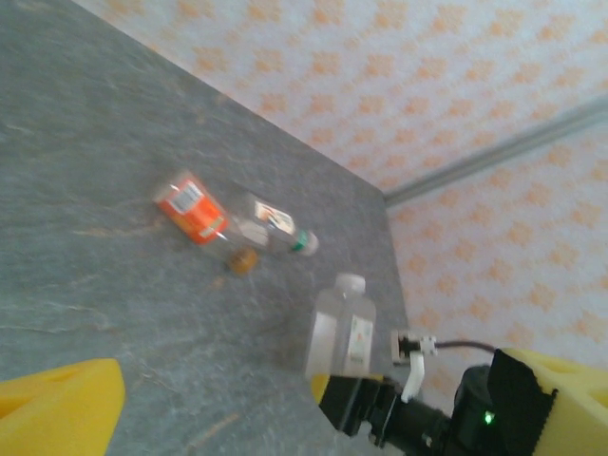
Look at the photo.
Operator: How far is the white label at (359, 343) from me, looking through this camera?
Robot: 18.3 inches
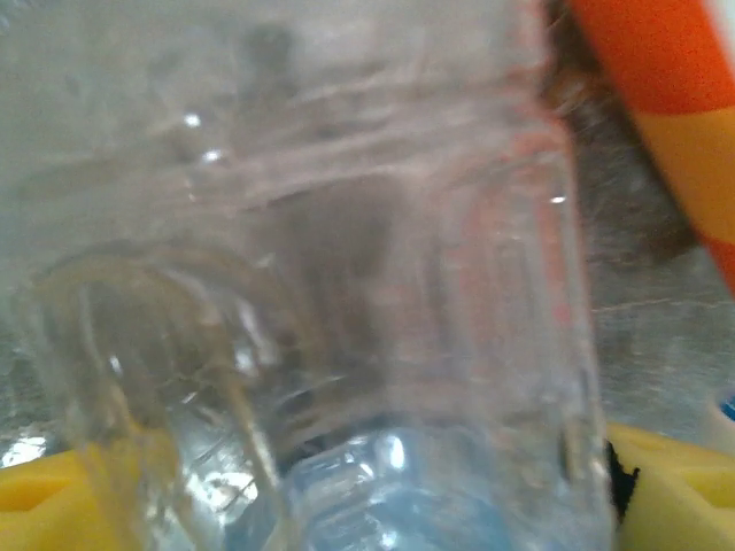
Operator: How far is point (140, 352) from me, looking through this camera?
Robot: 3.6 inches
